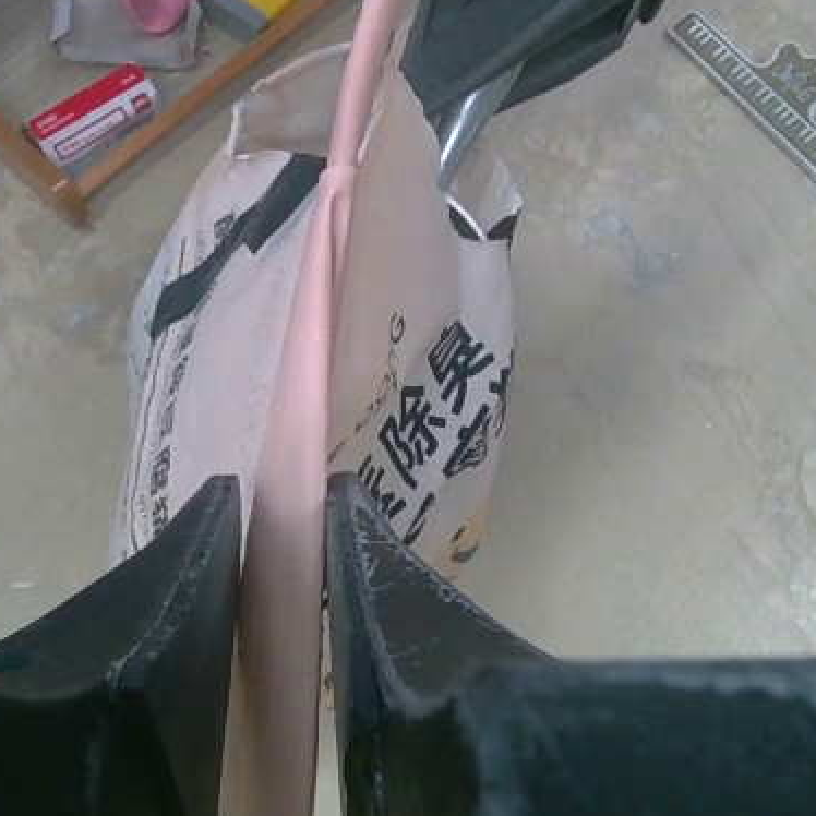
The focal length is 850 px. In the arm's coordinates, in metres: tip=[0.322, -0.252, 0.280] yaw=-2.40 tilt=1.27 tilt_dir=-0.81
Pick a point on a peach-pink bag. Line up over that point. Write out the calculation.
Peach-pink bag: pixel (321, 324)
Where the gripper would land: (282, 490)
Gap right in the image ≈ 0.007 m
Gap up in the image ≈ 0.021 m
Image right, in the arm's axes = (cos(yaw), sin(yaw)) = (cos(-2.40), sin(-2.40)) = (-0.737, -0.675)
Image up, in the arm's axes = (-sin(yaw), cos(yaw)) = (0.675, -0.737)
Move = gap right × image right + gap up × image up = 0.007 × (-0.737, -0.675) + 0.021 × (0.675, -0.737) = (0.009, -0.020) m
New position = tip + move = (0.322, -0.252) + (0.009, -0.020) = (0.331, -0.272) m
Distance to move = √(0.009² + (-0.020)²) = 0.022 m
Lined up before the move (within 0.02 m)? 0.022 ≥ 0.02, so no
